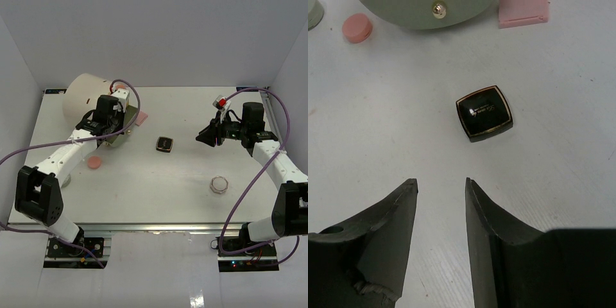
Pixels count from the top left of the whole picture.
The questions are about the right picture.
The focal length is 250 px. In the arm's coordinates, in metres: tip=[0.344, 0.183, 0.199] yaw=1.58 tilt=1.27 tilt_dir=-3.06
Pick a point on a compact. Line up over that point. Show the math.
Compact: at (484, 114)
Where the gripper would land: (478, 223)
Error right in the picture ~ 0.016 m
Error up in the picture ~ 0.138 m
Picture right, in the arm's axes = (cos(yaw), sin(yaw)) = (cos(1.58), sin(1.58)) = (-0.009, 1.000)
Picture up, in the arm's axes = (-sin(yaw), cos(yaw)) = (-1.000, -0.009)
Move = error right * picture right + error up * picture up = 0.016 * (-0.009, 1.000) + 0.138 * (-1.000, -0.009) = (-0.138, 0.015) m
New position = tip + move = (0.344, 0.183) + (-0.138, 0.015) = (0.206, 0.198) m
Distance to move = sqrt((-0.138)**2 + 0.015**2) = 0.139 m
Already lined up (within 0.02 m)? 0.139 >= 0.02, so no
